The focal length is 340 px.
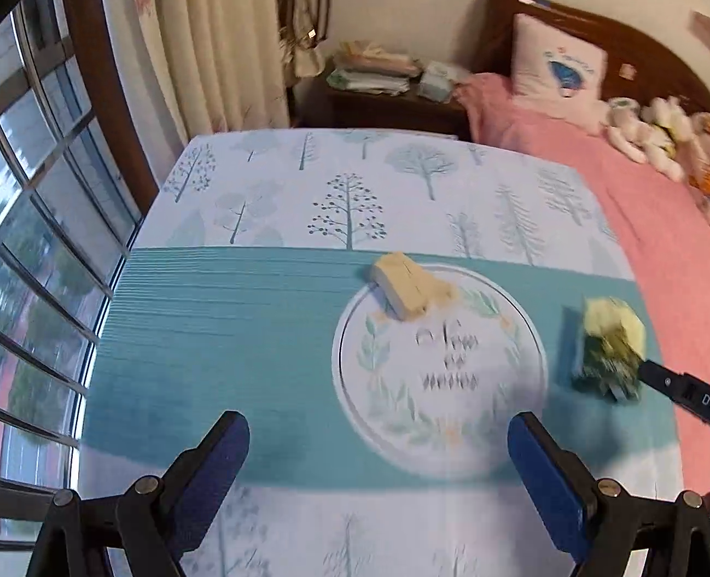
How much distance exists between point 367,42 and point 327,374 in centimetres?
120.6

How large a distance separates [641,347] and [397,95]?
96.6 centimetres

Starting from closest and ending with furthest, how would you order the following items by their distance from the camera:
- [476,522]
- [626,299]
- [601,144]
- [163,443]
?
1. [476,522]
2. [163,443]
3. [626,299]
4. [601,144]

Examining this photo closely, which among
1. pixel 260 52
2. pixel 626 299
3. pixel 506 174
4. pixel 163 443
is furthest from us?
pixel 260 52

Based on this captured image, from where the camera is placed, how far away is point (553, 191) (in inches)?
17.09

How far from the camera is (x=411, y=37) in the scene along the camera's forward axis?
3.320 feet

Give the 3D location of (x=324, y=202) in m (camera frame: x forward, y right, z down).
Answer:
(0.380, -0.036, -0.100)

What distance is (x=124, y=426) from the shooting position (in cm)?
23.3

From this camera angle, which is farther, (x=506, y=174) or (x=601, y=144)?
(x=601, y=144)

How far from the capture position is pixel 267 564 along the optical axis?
0.602ft

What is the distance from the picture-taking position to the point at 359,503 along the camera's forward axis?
0.704ft

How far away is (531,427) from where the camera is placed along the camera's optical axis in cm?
9.1

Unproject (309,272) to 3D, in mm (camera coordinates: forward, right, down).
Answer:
(325, -44, -16)

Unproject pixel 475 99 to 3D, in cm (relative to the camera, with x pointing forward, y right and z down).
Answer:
(91.5, 37.3, -62.1)

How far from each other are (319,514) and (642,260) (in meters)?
0.812

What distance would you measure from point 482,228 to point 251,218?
265 mm

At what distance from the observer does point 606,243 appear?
38.4 cm

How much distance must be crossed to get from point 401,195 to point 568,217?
0.244m

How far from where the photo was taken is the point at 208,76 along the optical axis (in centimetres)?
50.6

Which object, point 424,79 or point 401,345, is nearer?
point 401,345

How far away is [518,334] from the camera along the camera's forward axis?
0.298 meters

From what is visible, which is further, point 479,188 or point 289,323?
point 479,188

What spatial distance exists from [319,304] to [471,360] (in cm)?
14.6
